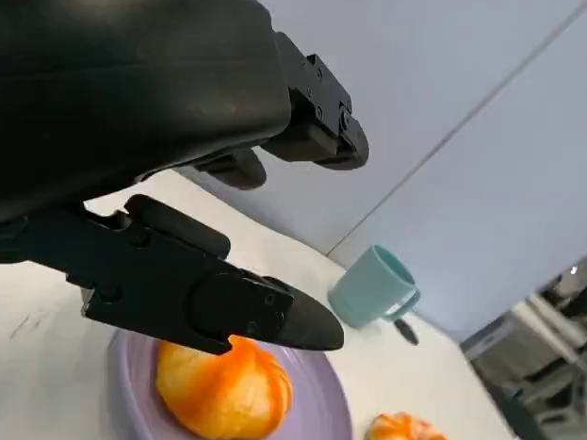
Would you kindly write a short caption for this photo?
A black gripper hovers above a bread-like item on a purple plate.
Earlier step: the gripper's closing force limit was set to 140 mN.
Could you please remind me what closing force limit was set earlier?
The closing force limit was set to 140 mN.
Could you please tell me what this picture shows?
A black robotic gripper reaches over a light surface holding a purple plate with a bread-like item on it, a similar item to the right, and a light teal mug near a pale wall.
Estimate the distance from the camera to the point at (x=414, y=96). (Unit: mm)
495 mm
